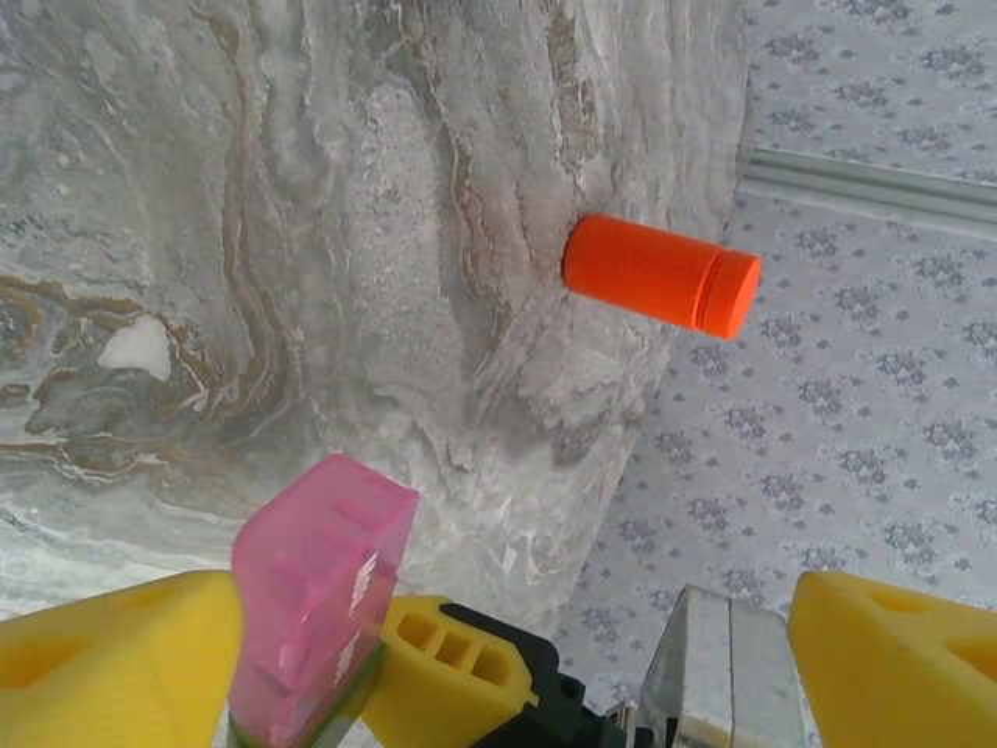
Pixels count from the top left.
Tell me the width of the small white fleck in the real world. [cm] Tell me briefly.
My estimate is 1.6 cm.
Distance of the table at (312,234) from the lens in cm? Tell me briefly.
Somewhere near 21.5 cm.
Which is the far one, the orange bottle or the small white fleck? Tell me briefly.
The orange bottle is deeper.
